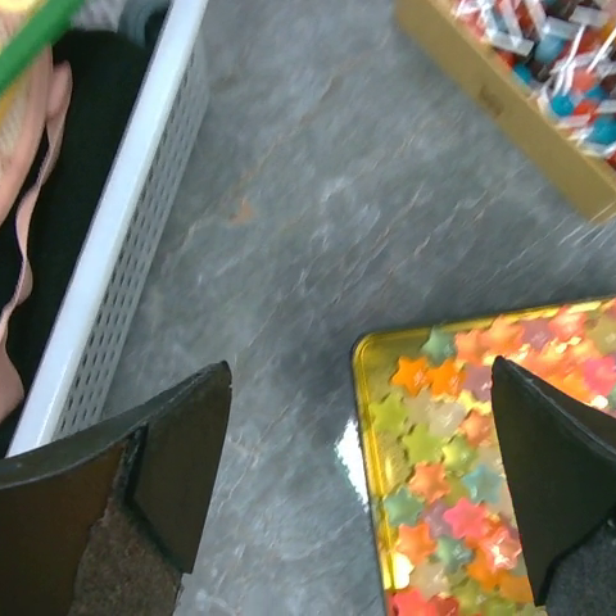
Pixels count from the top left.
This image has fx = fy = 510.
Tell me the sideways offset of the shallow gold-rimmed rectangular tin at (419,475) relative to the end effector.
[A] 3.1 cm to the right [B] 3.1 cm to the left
[A] 3.1 cm to the right
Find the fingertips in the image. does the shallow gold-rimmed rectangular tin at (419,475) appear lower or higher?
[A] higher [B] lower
[B] lower
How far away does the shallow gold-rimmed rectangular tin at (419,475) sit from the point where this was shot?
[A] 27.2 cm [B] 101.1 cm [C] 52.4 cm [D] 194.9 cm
[A] 27.2 cm
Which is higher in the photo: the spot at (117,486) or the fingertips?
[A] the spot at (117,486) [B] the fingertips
[B] the fingertips
